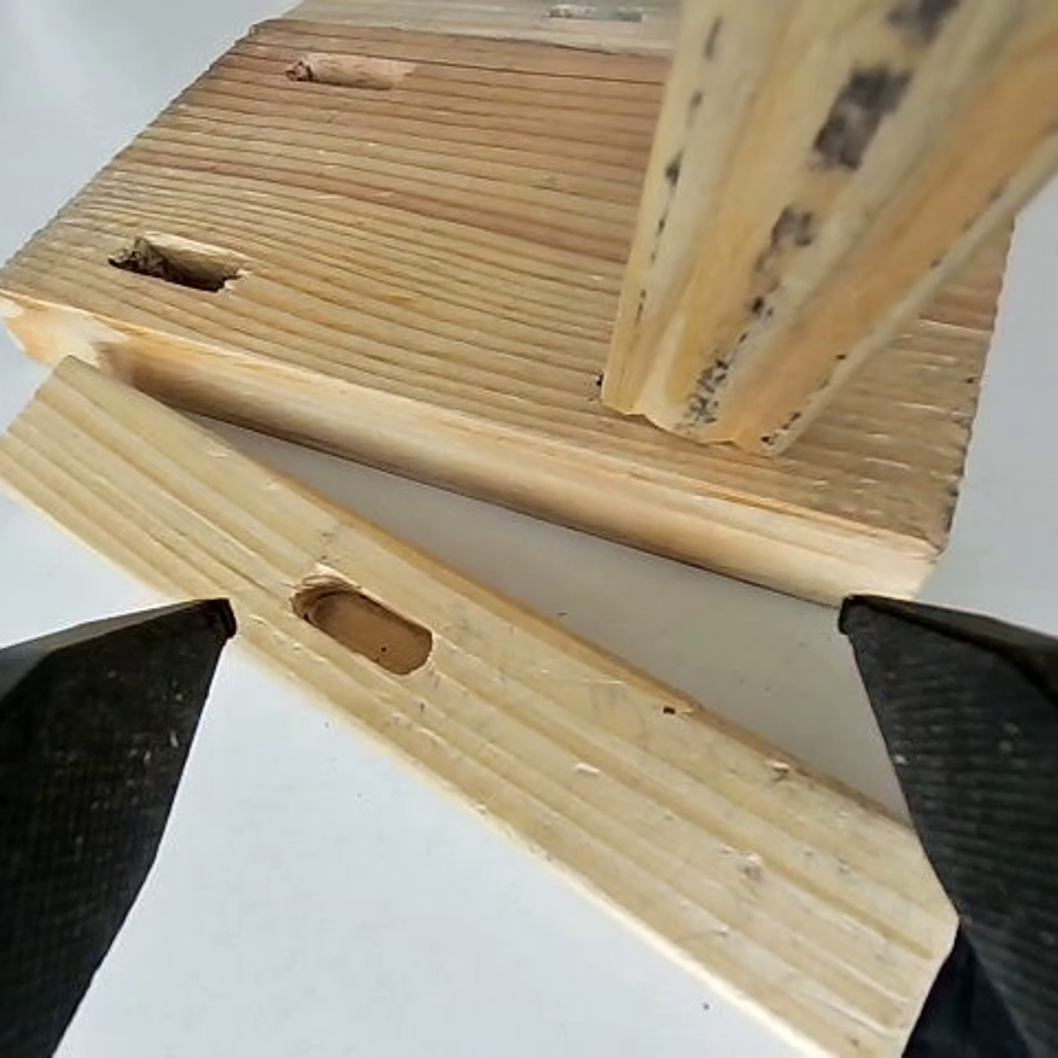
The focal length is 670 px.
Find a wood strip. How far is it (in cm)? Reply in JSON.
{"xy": [757, 871], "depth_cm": 10.2}
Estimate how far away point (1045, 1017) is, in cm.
6.0
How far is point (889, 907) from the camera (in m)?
0.097
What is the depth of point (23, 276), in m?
0.176
